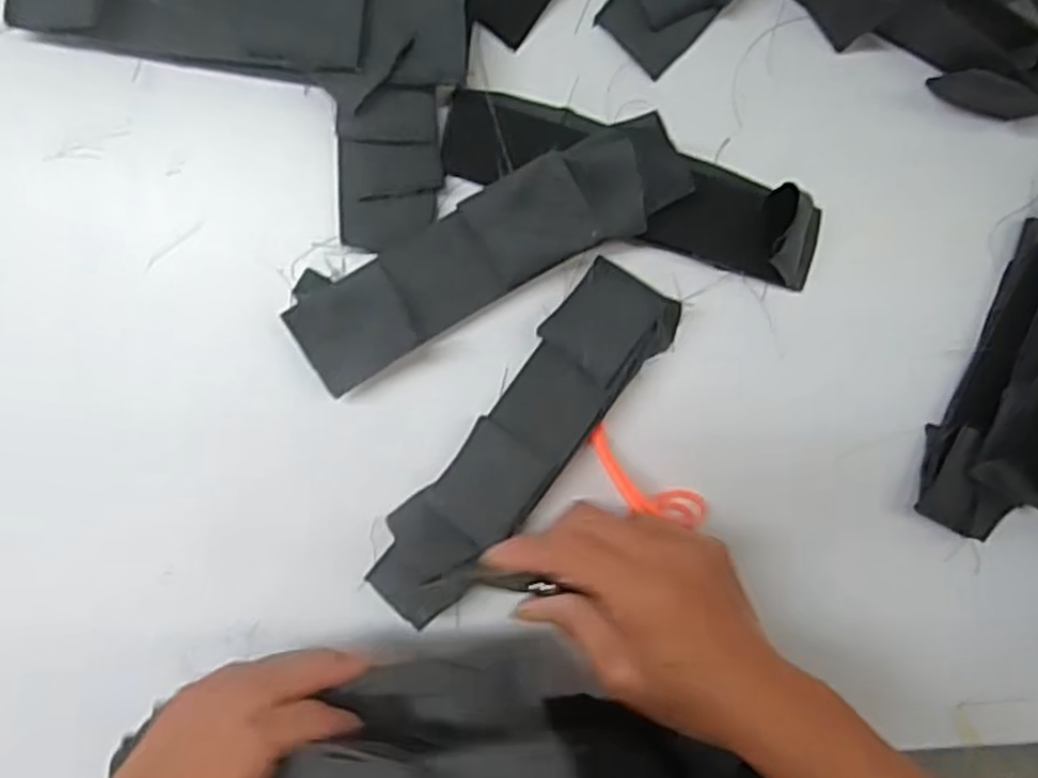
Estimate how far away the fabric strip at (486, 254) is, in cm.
38.4
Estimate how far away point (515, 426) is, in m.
0.37
